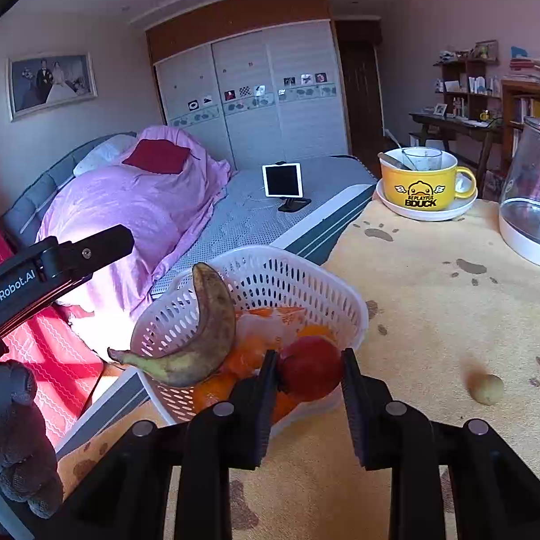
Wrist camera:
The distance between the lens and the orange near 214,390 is 7 inches.
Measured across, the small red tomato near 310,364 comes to 1 inch.
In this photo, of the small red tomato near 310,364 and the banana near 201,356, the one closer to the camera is the small red tomato.
